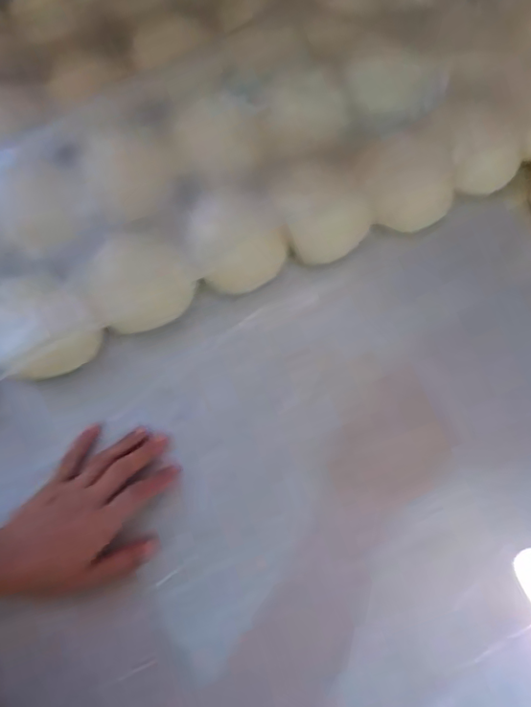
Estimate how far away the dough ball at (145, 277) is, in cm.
49.2
